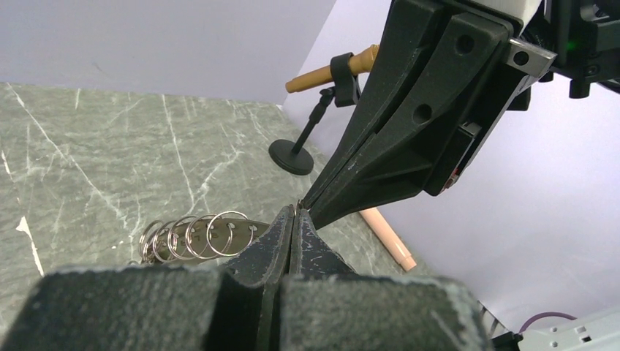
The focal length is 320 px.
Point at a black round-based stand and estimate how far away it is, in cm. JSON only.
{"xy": [295, 164], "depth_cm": 69.5}
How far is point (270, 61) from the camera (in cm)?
79.7
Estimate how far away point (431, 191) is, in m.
0.19
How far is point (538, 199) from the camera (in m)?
0.57
